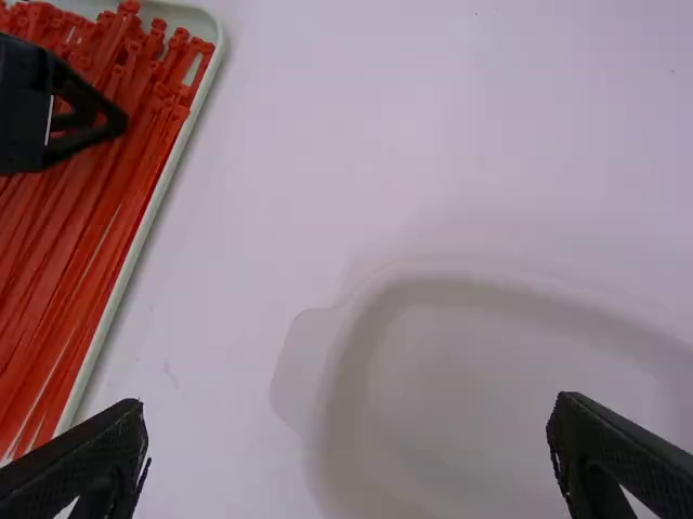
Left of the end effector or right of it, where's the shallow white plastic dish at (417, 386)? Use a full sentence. Compared with the jaws, the shallow white plastic dish at (417, 386) is off to the right.
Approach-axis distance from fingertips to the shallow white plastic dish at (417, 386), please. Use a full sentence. Looking down the gripper's axis, the fingertips are behind the shallow white plastic dish at (417, 386) by 4.5 inches.
